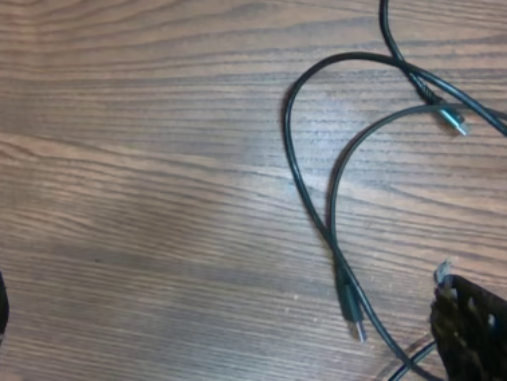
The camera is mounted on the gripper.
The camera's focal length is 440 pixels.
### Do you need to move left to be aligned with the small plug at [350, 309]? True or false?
False

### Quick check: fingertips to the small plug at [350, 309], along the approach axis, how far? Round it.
Approximately 6in

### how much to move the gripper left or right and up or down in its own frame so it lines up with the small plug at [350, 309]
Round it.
Right 3in / down 6in

